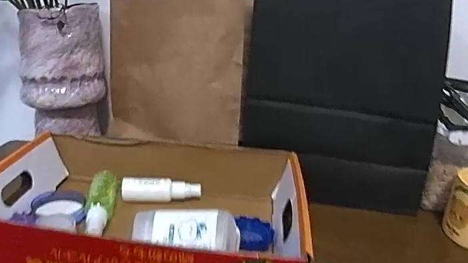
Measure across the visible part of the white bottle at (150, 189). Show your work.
Physical size ≈ 9.5 cm
Opposite edges: (121, 189), (200, 189)
Size in pixels = 200 - 121 = 79 px
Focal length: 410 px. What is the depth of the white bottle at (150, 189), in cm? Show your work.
Distance = focal length * physical size / size in pixels = 410 * 9.5 / 79 = 49.3 cm
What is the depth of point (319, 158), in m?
0.491
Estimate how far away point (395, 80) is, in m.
0.431
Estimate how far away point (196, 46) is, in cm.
52.3
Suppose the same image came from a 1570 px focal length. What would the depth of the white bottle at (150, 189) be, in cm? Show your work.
Distance = focal length * physical size / size in pixels = 1570 * 9.5 / 79 = 188.8 cm
